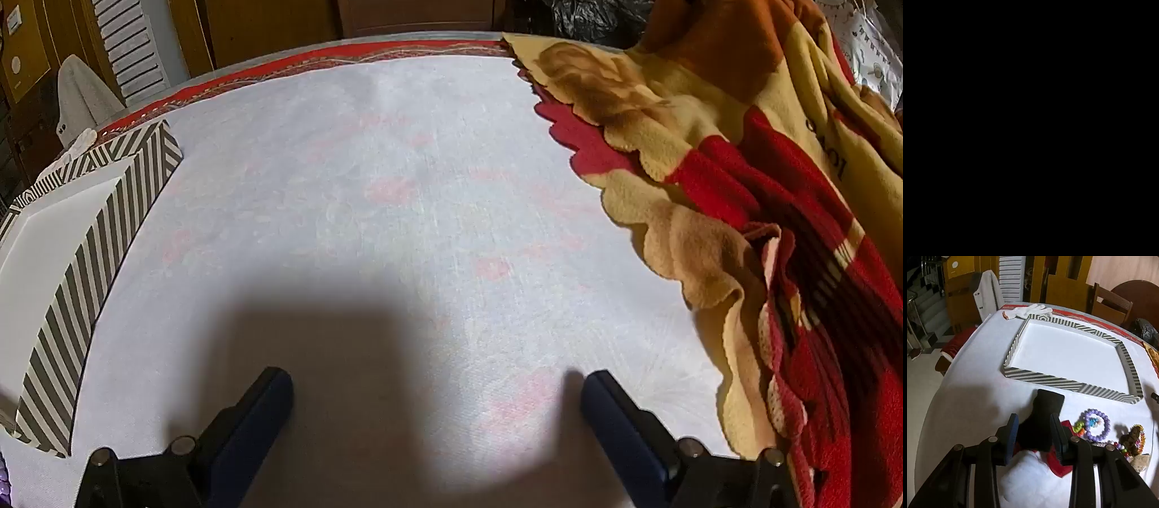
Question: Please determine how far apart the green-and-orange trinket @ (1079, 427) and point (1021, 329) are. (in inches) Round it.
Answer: 10

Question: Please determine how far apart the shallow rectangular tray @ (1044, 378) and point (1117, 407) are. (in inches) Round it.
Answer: 7

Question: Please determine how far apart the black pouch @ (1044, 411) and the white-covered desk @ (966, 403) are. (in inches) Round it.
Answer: 6

